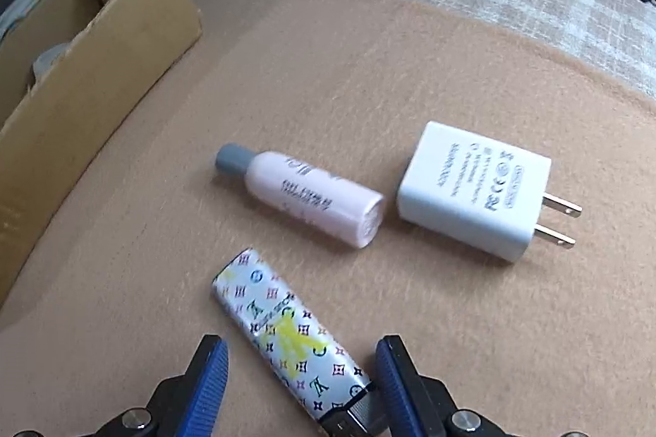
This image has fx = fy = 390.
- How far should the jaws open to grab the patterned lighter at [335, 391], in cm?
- 2.2 centimetres
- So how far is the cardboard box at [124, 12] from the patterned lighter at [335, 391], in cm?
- 20.6 centimetres
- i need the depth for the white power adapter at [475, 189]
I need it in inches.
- 4.5 inches
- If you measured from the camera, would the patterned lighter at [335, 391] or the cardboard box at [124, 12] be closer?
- The patterned lighter
